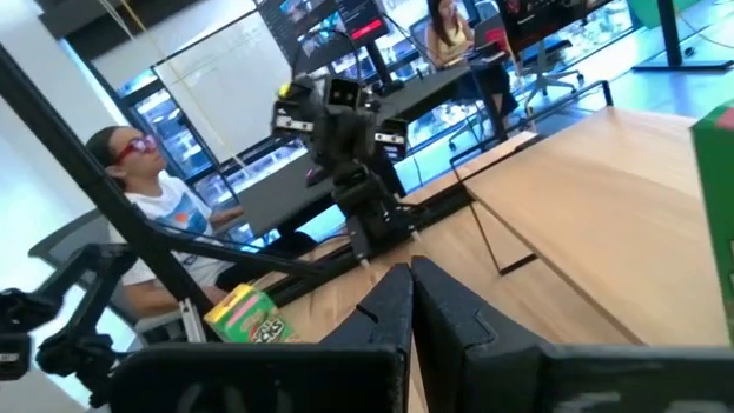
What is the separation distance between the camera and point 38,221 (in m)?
2.474

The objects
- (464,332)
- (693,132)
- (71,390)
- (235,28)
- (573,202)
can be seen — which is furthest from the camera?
(235,28)

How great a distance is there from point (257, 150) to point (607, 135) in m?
3.079

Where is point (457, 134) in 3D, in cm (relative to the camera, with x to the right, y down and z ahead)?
(75.7, -59.9, 316.8)

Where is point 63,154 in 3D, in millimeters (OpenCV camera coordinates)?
(-451, -77, 567)

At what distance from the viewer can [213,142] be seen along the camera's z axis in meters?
3.146

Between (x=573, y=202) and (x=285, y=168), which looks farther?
(x=285, y=168)

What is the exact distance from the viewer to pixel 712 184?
5.12 inches

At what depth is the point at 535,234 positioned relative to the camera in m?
0.316

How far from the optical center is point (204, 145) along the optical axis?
313.7cm

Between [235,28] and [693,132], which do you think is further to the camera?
[235,28]

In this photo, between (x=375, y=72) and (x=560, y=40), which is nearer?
(x=375, y=72)

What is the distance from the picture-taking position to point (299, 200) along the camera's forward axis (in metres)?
1.069

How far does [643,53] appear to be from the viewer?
2.843 metres

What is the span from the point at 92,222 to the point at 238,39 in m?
2.004

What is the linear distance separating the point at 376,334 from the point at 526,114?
9.241 ft

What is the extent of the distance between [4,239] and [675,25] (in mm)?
4522

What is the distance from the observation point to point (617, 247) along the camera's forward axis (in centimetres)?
26.0

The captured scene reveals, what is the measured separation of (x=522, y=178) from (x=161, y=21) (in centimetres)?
328.5

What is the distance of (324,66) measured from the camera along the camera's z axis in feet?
4.334

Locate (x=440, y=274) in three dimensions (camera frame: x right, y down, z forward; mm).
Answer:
(17, 16, 89)

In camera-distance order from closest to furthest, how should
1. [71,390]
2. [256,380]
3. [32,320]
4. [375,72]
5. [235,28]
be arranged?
[256,380] → [32,320] → [375,72] → [71,390] → [235,28]

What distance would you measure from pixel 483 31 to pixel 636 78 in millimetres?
1289
